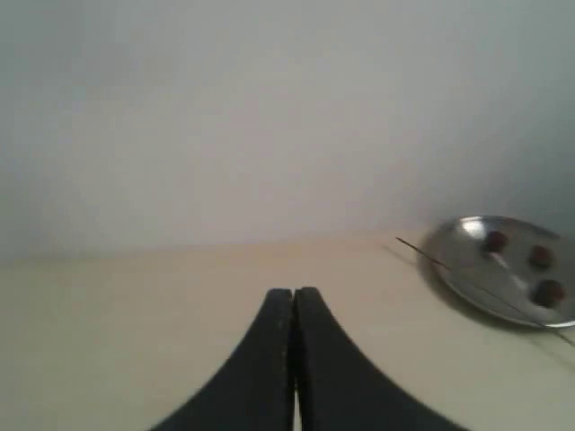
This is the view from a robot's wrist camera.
Of pixel [344, 171] and pixel [446, 34], the one with the larger depth is pixel [344, 171].
Of pixel [20, 193] and pixel [519, 195], the one with the larger depth is pixel [519, 195].
Going straight from pixel [519, 195] to pixel [76, 304] covers 58.5 centimetres.
From the viewpoint of this photo, pixel [527, 131] is 54.1 centimetres away.
The camera is separated from pixel [292, 269] by 57.6 centimetres.
